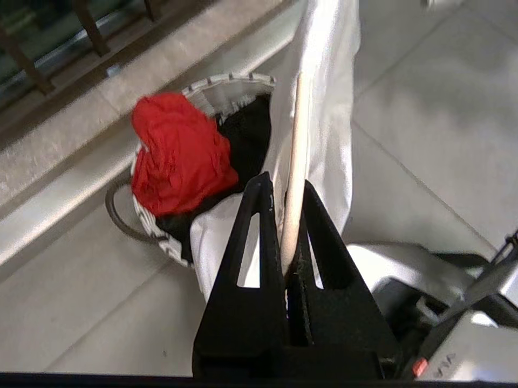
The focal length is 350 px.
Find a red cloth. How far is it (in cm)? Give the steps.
Position in the image: (185, 173)
Edge pixels: (163, 93), (191, 210)
Span in the image = sqrt((191 - 163)**2 + (210 - 93)**2) = 120 px
Physical span ~ 21.2 cm
Distance from the camera = focal length * physical span / span in the image = 350 * 21.2 / 120 = 61.8 cm
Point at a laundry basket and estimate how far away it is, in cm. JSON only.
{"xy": [222, 93], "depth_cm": 70.1}
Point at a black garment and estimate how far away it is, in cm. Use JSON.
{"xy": [245, 125], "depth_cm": 65.2}
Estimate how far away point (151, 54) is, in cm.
74.5
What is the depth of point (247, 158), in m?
0.642
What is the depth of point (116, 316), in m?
0.847
